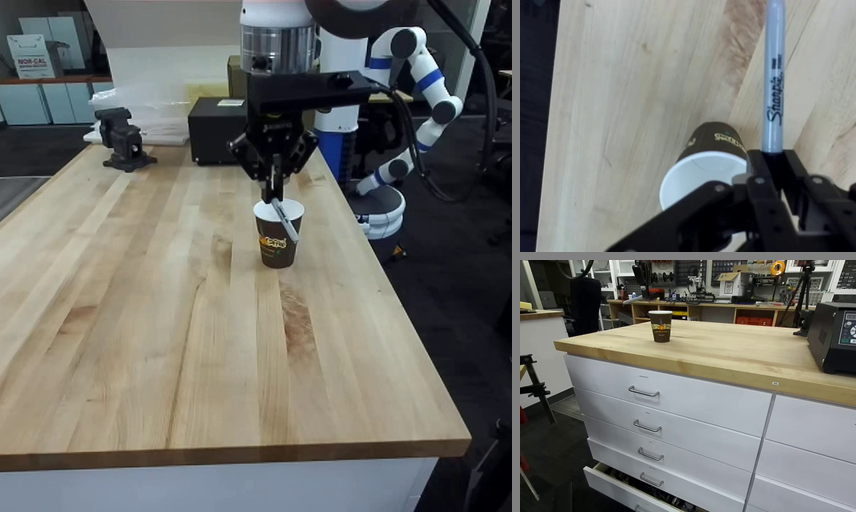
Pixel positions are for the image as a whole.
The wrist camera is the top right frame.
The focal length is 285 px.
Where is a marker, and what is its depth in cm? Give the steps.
Position in the image: (773, 78)
Edge pixels: (764, 76), (784, 77)
Apparent size = √((784 − 764)² + (77 − 76)²) = 20 px
Physical size ≈ 1.1 cm
Depth = focal length × physical size ÷ apparent size = 285 × 1.1 ÷ 20 = 15.7 cm
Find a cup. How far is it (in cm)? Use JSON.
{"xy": [717, 136], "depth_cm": 27.6}
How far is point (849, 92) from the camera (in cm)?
31.2
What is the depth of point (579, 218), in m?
0.386
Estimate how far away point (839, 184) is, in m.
0.362
